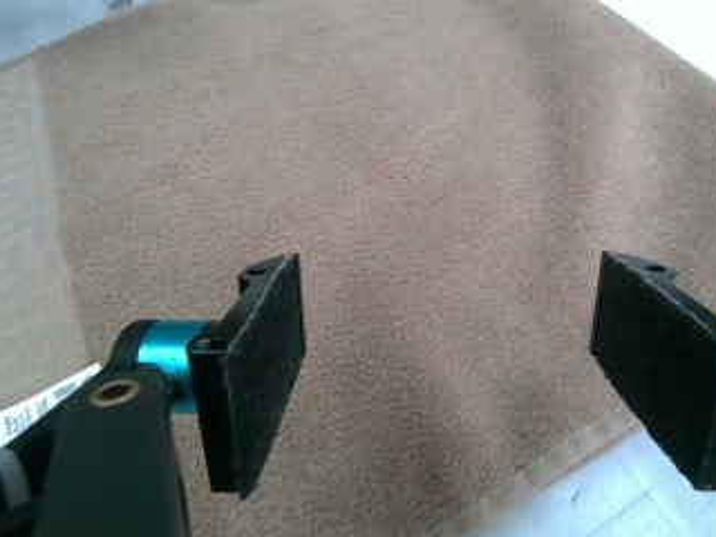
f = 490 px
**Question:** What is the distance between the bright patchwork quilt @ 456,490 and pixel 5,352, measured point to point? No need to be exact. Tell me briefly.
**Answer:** I don't see the bright patchwork quilt anywhere in the frame.

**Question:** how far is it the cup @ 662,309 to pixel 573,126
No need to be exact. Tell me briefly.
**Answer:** I can't spot any cup.

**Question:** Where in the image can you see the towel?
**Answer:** 406,168

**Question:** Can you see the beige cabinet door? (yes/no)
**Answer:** no

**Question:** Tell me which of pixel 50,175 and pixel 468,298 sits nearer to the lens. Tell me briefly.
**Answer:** I'd say pixel 468,298.

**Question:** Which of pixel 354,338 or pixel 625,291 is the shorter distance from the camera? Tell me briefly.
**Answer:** Closer: pixel 625,291

